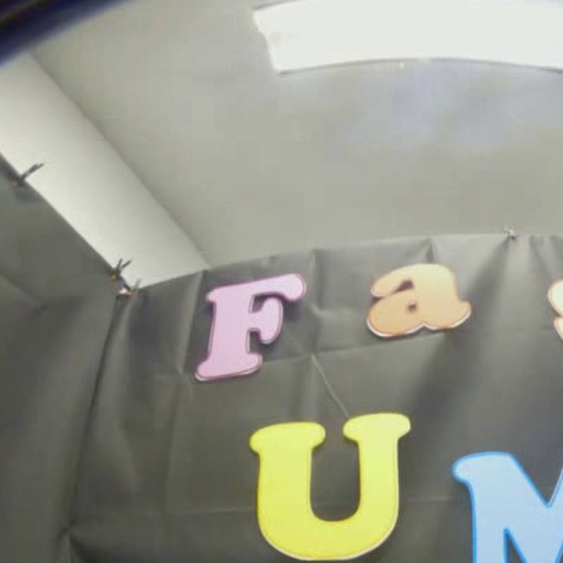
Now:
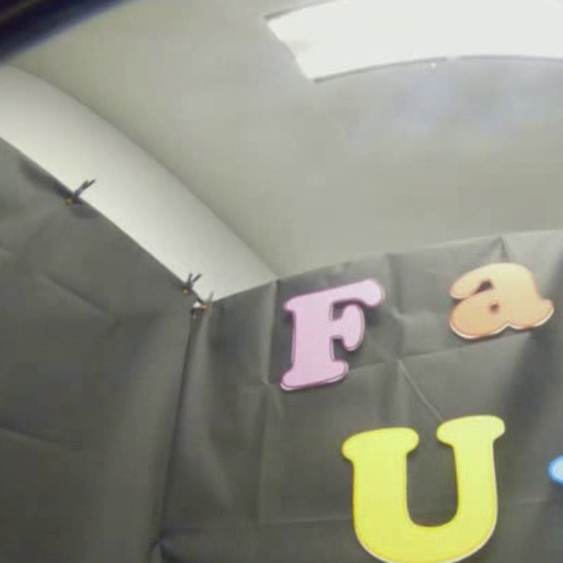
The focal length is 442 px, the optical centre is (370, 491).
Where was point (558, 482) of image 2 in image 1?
[461, 481]
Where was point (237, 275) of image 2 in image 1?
[167, 263]
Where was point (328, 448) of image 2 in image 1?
[236, 440]
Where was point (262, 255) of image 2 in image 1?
[197, 243]
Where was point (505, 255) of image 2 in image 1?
[431, 256]
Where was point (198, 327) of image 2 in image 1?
[121, 313]
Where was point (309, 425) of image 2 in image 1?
[219, 416]
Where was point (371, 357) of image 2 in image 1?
[285, 351]
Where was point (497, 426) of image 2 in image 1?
[403, 425]
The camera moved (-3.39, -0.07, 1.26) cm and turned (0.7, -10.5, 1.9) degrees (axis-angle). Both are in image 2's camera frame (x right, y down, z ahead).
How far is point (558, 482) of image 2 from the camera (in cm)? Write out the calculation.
Same point in image 1: (461, 481)
Lens distortion: too large to triangulate
Depth ≈ 84.6 cm
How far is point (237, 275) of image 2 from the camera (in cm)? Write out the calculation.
Same point in image 1: (167, 263)
Lens distortion: too large to triangulate
Depth ≈ 232.2 cm
